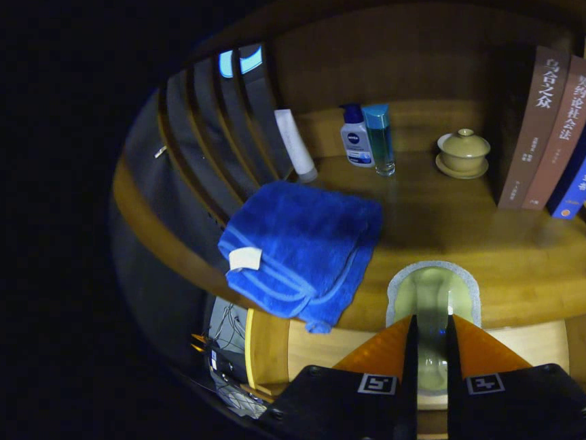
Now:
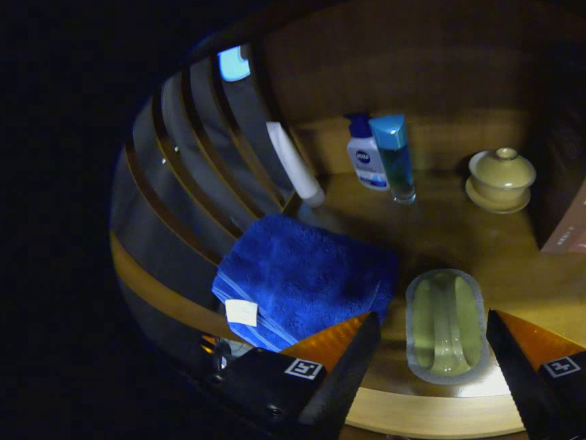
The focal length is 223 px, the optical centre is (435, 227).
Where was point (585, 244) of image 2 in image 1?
[535, 200]
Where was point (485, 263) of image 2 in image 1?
[452, 217]
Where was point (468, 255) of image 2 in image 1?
[439, 211]
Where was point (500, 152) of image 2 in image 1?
[461, 131]
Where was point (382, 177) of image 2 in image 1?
[368, 154]
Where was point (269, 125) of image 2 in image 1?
[277, 112]
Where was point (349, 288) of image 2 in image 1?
[344, 225]
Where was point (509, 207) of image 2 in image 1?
[471, 174]
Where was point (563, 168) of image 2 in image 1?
[508, 139]
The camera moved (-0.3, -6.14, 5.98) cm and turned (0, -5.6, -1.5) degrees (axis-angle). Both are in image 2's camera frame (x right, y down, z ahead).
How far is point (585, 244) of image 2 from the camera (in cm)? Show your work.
Match in image 1: (535, 200)
Lens distortion: too large to triangulate
Estimated depth ≈ 21.5 cm
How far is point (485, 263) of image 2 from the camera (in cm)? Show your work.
Match in image 1: (452, 217)
Lens distortion: too large to triangulate
Estimated depth ≈ 23.6 cm
